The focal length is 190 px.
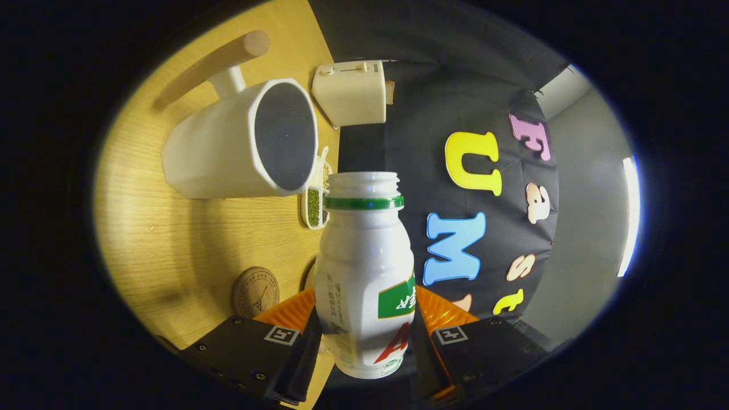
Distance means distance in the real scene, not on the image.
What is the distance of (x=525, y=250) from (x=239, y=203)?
44.81 inches

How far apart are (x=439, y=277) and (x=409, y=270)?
76.1 centimetres

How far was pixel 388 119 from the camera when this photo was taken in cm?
69.8

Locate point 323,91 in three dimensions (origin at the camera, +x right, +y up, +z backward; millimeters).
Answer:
(-96, 298, -312)

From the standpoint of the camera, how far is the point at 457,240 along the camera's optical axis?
71.7 cm

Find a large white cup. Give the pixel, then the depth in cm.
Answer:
(238, 148), 6.4 cm

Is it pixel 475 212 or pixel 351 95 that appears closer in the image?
pixel 351 95

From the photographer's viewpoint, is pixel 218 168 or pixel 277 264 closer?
pixel 218 168

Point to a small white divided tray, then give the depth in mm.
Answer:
(315, 202), 362 mm

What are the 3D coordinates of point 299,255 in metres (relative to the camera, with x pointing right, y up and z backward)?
(-0.125, -0.090, -0.318)

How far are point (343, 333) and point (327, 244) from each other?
6.2 centimetres

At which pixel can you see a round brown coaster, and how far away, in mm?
[255, 291], 172 mm

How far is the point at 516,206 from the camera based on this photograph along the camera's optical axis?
27.51 inches

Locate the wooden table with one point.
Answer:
[171, 240]

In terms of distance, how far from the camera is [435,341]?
0.062 meters

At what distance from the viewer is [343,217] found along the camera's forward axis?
84 millimetres

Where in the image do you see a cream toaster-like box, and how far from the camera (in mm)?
[350,94], 331 mm

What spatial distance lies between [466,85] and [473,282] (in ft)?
3.821

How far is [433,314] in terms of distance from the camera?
0.091 m

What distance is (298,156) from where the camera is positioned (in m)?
0.124

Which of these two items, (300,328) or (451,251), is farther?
(451,251)

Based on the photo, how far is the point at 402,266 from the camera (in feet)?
0.282

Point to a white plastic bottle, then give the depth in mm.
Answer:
[365, 267], 79 mm
